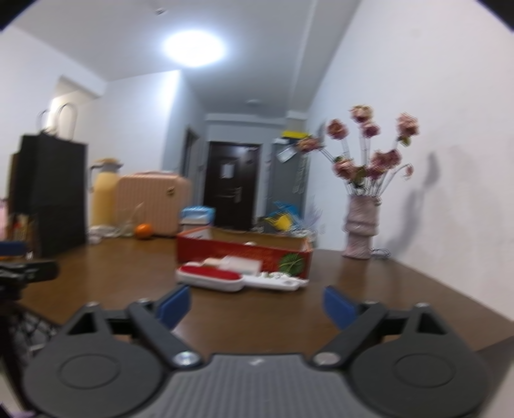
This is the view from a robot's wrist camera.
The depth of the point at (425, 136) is 68 cm.
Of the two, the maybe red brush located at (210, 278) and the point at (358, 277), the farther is the point at (358, 277).
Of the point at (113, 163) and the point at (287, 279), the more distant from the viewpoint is the point at (113, 163).
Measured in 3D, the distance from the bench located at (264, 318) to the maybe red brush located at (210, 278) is 13 cm.
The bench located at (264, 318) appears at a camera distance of 35 cm.
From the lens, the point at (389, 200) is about 99 cm away.
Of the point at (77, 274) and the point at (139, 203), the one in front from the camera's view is the point at (77, 274).
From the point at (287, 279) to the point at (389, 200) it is 80 cm.
